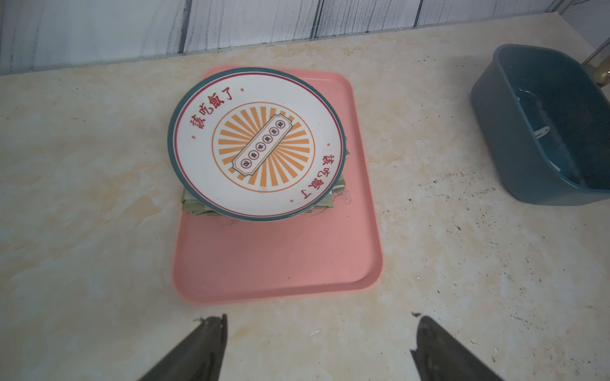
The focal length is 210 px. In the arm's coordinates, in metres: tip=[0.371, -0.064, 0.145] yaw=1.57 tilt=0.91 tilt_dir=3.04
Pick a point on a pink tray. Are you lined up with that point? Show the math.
Pink tray: at (322, 254)
Where the gripper would land if lowered straight down: (295, 313)
Error right in the picture: about 0.028 m
Error up in the picture: about 0.054 m
Picture right, in the arm's axes = (cos(yaw), sin(yaw)) = (cos(1.57), sin(1.57)) = (0.001, 1.000)
Picture up, in the arm's axes = (-sin(yaw), cos(yaw)) = (-1.000, 0.001)
Move = error right * picture right + error up * picture up = 0.028 * (0.001, 1.000) + 0.054 * (-1.000, 0.001) = (-0.054, 0.028) m
Goal = tip + move = (0.371, -0.064) + (-0.054, 0.028) = (0.317, -0.036) m
Distance to move = sqrt((-0.054)^2 + 0.028^2) = 0.061 m
Lined up (within 0.02 m)? 0.061 >= 0.02, so no
